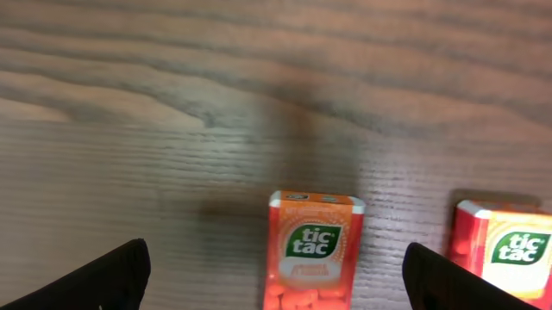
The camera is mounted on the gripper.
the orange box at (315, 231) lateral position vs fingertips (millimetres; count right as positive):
17
